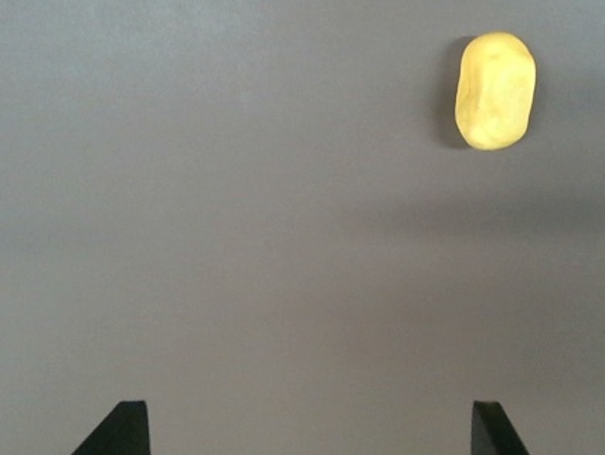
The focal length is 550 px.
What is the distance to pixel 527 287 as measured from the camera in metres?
0.499

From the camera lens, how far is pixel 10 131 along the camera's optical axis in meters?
0.497

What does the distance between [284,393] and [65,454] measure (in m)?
0.250

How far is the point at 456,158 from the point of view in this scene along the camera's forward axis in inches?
18.47

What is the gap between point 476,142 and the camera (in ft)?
1.364

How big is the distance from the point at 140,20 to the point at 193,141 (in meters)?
0.104

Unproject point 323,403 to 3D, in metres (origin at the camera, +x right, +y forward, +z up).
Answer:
(0.022, 0.556, -0.179)

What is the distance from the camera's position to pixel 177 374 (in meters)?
0.560

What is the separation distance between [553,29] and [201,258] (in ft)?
1.190

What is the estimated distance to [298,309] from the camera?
52.6 cm

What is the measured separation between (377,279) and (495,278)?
11.0 cm

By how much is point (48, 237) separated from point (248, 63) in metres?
0.248

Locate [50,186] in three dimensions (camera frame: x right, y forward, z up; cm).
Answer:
(-22.5, 50.9, 3.7)

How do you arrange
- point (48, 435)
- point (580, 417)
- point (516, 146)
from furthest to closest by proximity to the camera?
point (48, 435) > point (580, 417) > point (516, 146)

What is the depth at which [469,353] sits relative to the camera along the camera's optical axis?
0.526 meters

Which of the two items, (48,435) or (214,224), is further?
(48,435)

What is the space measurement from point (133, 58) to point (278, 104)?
12.5 centimetres

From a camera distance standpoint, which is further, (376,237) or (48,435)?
(48,435)

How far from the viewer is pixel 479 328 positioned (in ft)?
1.693

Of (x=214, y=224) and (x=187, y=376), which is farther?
(x=187, y=376)

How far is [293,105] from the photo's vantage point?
0.467 m

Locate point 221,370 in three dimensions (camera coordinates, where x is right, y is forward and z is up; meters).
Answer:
(-0.080, 0.554, -0.143)

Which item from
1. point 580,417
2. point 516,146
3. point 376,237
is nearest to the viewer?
point 516,146
